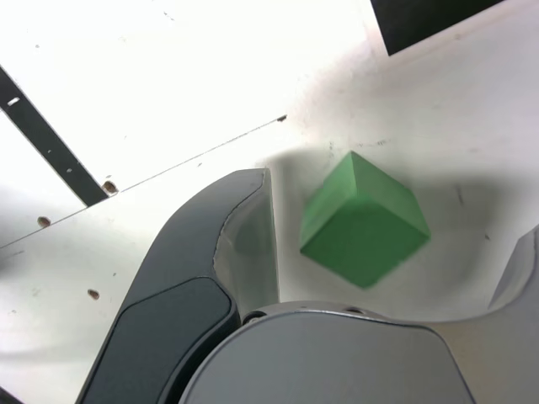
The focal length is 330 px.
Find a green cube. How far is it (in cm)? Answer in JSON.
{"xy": [366, 228], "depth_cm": 13.5}
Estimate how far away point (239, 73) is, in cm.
15.0
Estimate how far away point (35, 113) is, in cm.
17.7
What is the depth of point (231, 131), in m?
0.165
